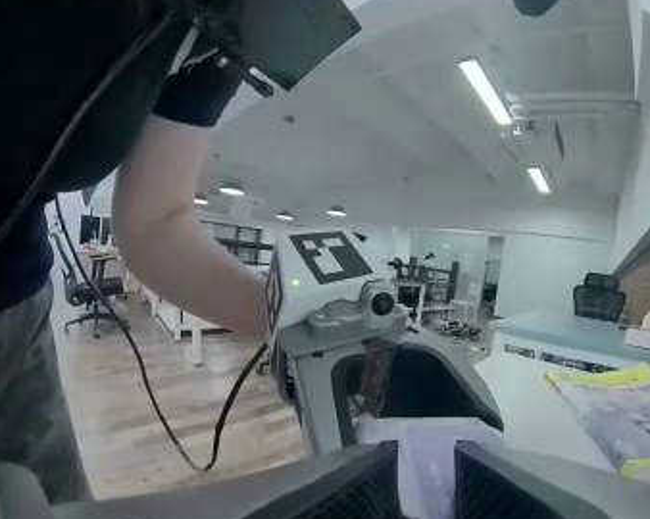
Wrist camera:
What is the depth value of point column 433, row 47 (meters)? 2.686 m
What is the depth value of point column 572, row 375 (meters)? 0.310 m
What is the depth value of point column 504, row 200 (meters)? 4.535 m
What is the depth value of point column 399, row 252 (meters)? 5.309 m
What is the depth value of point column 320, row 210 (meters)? 6.444 m
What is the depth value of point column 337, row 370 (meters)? 0.171 m
